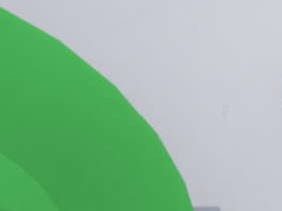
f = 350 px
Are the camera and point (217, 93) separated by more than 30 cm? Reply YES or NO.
NO
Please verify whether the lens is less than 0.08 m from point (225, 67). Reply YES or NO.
NO
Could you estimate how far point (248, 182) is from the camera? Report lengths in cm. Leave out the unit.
13.9
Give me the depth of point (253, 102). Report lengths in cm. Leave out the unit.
12.8
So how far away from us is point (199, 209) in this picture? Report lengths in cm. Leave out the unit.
14.0
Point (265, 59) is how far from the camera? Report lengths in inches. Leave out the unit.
4.8
